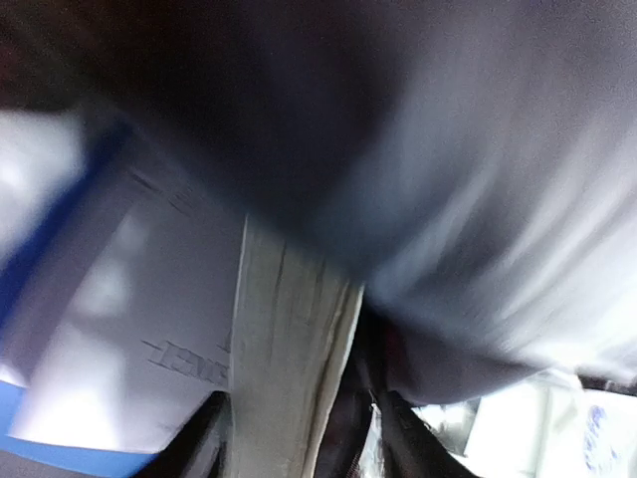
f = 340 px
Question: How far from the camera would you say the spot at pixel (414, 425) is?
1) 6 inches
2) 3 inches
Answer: 2

